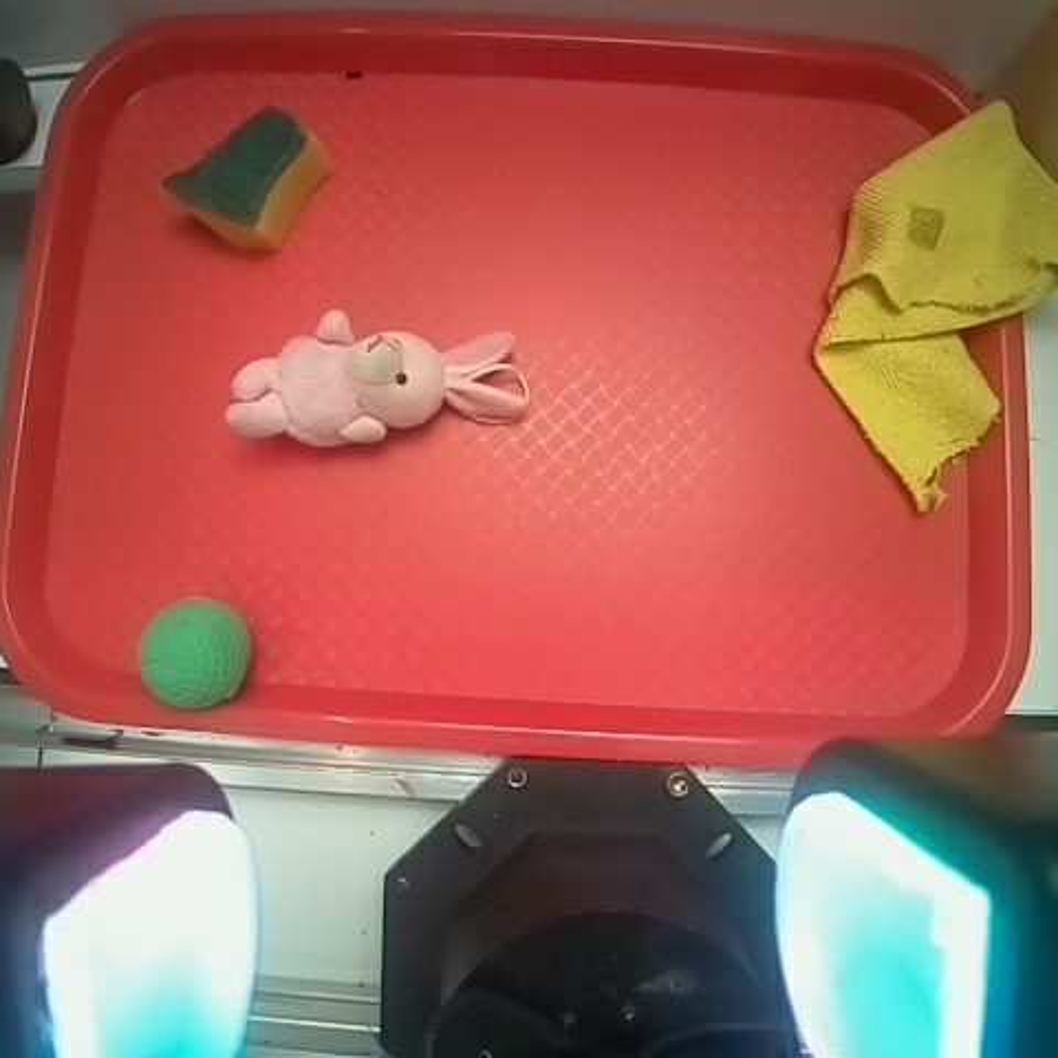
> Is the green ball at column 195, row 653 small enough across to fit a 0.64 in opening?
No
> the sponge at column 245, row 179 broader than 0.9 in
Yes
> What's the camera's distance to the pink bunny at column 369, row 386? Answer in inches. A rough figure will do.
10 in from the camera.
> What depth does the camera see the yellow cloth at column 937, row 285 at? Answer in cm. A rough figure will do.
I'd estimate 29 cm.
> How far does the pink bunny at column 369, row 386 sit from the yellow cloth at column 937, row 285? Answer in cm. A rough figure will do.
I get 24 cm.
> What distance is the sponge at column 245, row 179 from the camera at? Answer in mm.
Roughly 283 mm.
